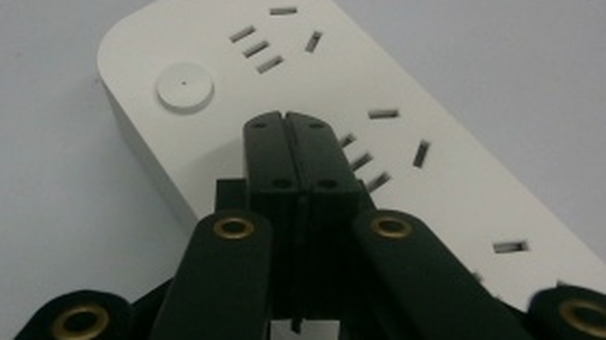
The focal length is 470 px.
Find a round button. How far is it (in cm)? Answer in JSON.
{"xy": [185, 89], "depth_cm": 11.7}
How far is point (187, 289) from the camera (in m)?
0.06
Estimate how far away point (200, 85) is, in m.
0.12
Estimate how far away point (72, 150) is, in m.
0.15
